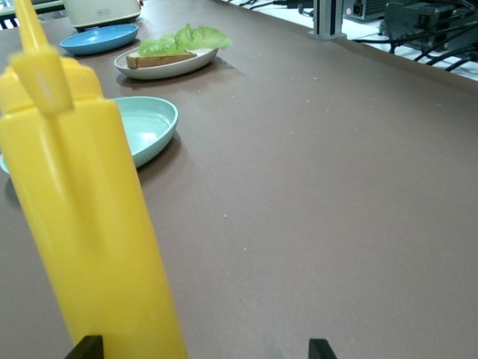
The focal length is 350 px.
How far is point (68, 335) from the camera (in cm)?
21.4
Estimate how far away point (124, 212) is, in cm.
13.0
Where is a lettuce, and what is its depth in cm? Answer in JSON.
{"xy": [189, 38], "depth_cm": 59.7}
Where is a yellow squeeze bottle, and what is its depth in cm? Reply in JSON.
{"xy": [59, 131], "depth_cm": 11.3}
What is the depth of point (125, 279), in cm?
13.5
